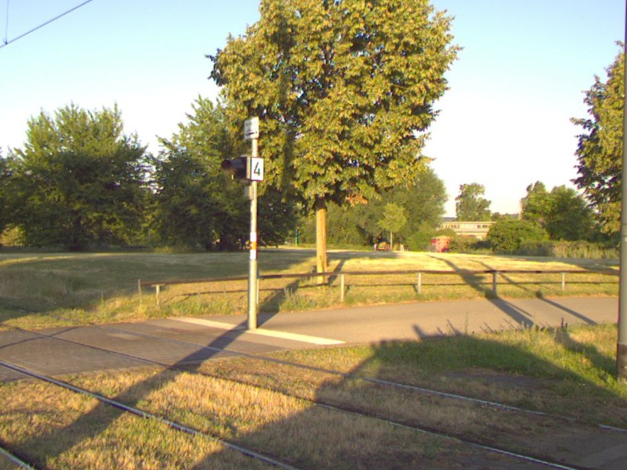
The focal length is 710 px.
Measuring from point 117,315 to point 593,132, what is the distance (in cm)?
1898

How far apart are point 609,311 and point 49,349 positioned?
11.9m

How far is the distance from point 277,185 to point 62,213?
2694cm

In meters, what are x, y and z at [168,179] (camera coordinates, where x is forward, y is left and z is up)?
(41.79, 8.71, 3.22)

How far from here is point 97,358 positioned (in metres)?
8.68

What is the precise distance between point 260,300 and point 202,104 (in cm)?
3110

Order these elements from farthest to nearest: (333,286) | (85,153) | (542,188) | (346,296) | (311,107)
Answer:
(542,188) > (85,153) > (311,107) > (333,286) > (346,296)

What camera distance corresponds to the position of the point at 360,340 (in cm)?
1119

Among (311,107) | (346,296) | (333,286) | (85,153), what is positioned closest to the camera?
(346,296)

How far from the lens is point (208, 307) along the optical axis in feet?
47.7

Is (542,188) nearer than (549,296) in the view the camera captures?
No

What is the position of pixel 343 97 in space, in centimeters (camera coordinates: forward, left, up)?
(1682, -63, 307)

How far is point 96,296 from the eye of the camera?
1678 centimetres

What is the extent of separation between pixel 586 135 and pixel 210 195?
2186cm

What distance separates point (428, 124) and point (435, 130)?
8.11ft

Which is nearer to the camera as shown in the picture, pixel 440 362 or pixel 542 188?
pixel 440 362

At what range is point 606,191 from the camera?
1034 inches

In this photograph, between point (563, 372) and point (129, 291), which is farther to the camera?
point (129, 291)

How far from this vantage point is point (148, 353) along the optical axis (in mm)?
9501

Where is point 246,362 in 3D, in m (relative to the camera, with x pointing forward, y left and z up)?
(9.26, 0.88, -1.61)

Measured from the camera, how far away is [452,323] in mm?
13478

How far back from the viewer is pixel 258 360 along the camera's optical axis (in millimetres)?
9372

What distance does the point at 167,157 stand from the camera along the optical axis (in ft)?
142
